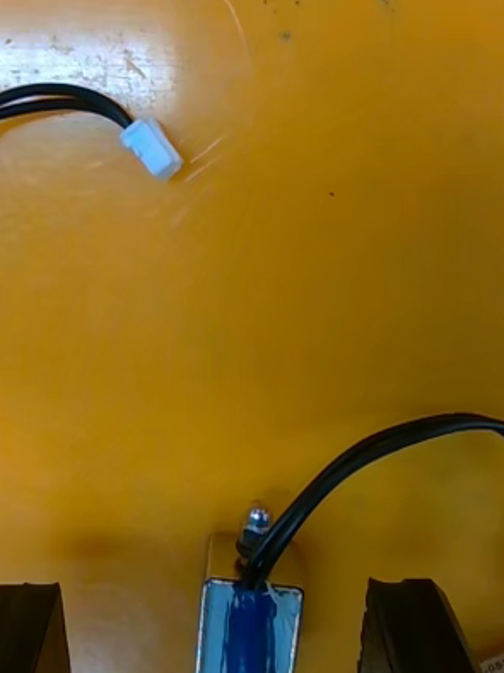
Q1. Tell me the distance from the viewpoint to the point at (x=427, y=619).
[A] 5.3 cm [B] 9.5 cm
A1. B

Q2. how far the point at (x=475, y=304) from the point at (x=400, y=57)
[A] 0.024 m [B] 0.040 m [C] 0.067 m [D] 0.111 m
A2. B

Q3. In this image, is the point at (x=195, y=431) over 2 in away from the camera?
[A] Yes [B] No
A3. A

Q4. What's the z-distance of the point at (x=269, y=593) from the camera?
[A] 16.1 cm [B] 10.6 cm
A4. B

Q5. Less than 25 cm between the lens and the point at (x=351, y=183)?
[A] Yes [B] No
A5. A

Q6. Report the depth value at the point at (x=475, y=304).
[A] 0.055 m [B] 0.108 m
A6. B

